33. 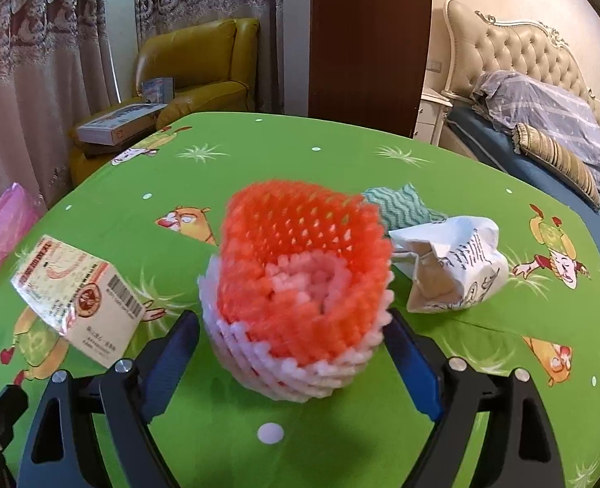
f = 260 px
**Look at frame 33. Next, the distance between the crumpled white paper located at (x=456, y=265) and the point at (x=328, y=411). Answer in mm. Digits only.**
98

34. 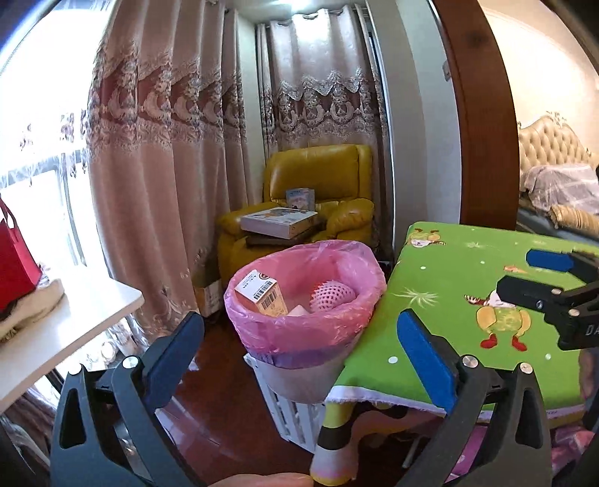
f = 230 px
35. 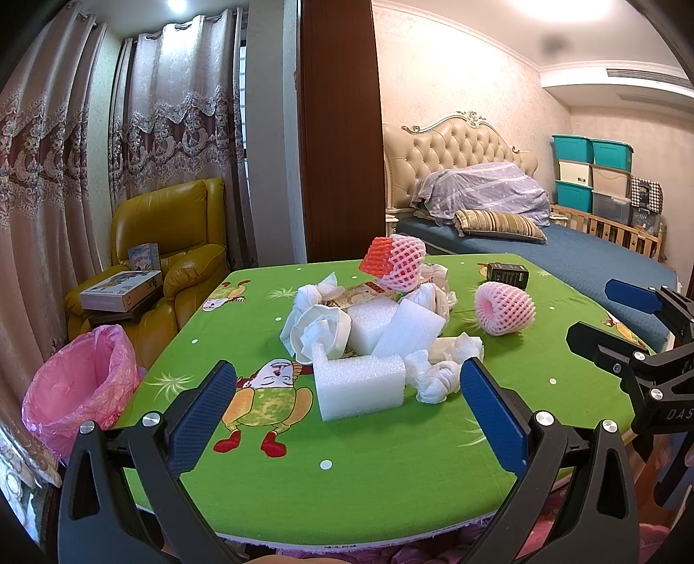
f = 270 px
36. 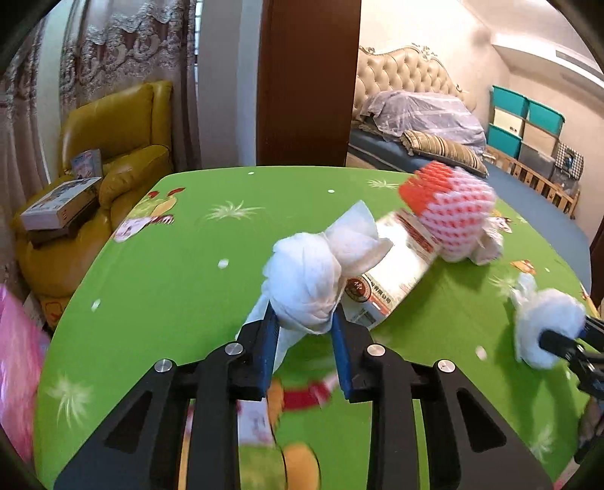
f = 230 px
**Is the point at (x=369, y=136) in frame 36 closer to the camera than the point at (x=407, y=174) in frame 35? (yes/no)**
yes

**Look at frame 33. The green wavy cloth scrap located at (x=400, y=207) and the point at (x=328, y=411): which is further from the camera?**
green wavy cloth scrap located at (x=400, y=207)

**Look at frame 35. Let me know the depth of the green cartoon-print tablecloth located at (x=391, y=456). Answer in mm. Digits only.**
197

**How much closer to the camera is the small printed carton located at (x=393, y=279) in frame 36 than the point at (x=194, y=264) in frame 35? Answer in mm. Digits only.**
831

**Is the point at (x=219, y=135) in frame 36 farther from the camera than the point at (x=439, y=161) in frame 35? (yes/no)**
no

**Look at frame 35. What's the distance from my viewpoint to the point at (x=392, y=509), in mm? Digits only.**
150

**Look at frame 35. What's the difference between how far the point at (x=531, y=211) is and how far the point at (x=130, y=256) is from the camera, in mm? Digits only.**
648

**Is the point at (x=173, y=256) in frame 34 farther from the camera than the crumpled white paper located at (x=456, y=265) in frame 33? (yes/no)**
yes

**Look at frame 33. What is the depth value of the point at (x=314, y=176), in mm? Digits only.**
255

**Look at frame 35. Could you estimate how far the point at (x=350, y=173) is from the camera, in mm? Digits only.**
811

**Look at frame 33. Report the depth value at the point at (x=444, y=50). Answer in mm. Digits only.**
1112

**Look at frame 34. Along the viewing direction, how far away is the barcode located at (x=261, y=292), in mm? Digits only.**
345

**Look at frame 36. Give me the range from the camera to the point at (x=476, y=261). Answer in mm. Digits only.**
211

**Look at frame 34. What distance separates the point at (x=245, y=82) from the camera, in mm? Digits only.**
1499

